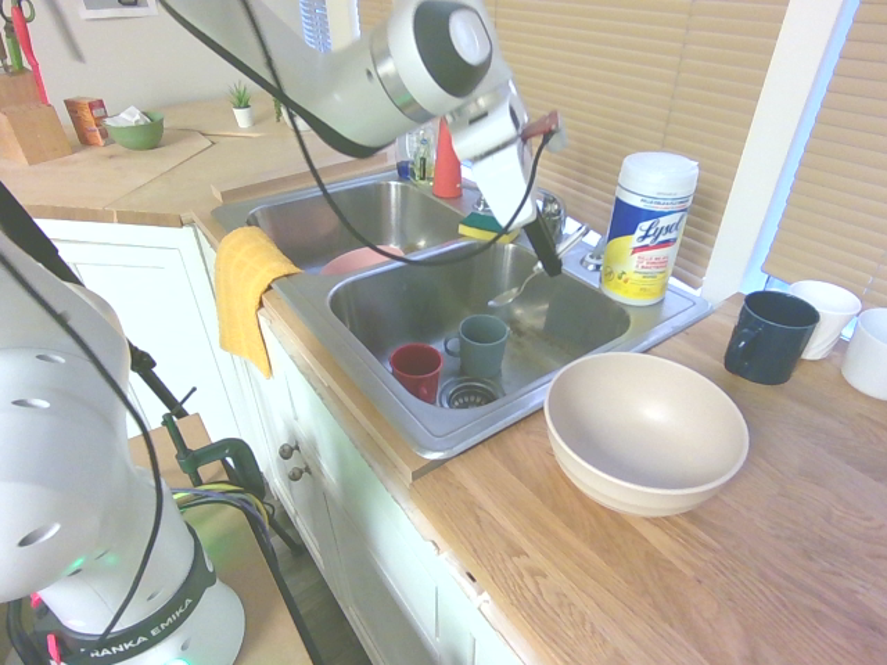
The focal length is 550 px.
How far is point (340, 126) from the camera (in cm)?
51.5
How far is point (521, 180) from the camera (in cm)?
53.0
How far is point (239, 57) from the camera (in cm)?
42.9
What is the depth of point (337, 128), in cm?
51.6
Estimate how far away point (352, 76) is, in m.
0.487
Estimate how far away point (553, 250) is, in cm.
64.9
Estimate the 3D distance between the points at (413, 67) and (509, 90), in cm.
13.6
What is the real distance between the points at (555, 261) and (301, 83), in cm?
34.2
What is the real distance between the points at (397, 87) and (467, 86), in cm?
6.1
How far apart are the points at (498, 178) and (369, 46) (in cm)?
16.4
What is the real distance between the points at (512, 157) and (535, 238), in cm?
13.7
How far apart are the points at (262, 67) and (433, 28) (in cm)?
14.2
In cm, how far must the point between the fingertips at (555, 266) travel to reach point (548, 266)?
1.4
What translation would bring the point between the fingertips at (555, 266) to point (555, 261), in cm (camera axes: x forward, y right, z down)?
-1.5, -0.3, -0.5
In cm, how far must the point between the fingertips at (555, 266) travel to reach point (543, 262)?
2.0
